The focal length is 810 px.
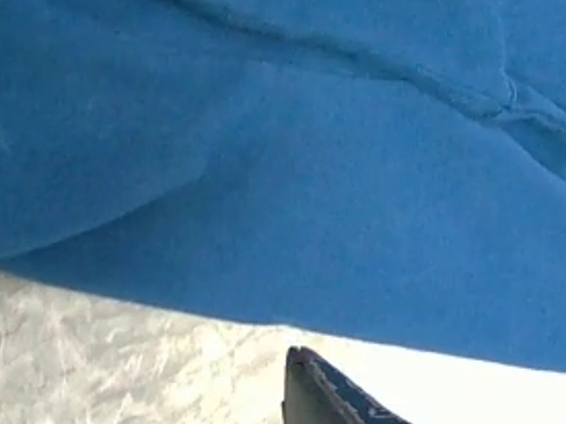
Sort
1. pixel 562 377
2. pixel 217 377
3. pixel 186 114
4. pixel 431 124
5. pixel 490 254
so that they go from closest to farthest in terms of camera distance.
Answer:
pixel 186 114
pixel 217 377
pixel 431 124
pixel 490 254
pixel 562 377

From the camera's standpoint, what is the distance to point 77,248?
19.8 centimetres

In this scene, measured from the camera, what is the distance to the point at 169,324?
0.740 feet

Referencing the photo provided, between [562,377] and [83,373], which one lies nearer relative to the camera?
[83,373]

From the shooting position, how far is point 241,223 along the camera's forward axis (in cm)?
22.8

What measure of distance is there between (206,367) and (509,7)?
0.156m

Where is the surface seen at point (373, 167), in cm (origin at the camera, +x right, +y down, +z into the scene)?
(2.7, -1.3, 25.8)

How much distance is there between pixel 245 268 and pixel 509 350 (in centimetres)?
14.0

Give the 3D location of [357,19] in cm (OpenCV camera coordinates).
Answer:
(2.0, -5.5, 23.9)

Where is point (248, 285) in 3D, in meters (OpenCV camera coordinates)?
(-0.011, 0.021, 0.234)

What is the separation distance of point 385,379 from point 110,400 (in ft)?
0.357

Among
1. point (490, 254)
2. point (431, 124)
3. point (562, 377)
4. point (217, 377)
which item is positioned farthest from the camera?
point (562, 377)

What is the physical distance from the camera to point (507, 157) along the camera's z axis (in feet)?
0.978

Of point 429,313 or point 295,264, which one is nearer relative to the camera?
point 295,264

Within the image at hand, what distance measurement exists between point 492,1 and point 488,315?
4.44 inches

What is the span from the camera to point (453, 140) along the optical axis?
27.9 cm

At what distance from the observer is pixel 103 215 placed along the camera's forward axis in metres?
0.197

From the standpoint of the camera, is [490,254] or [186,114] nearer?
[186,114]

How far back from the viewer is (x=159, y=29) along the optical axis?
200 mm

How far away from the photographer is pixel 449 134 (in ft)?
0.910

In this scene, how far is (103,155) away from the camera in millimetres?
195

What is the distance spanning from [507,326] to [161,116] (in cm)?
17.7

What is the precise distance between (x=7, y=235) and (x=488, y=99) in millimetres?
172
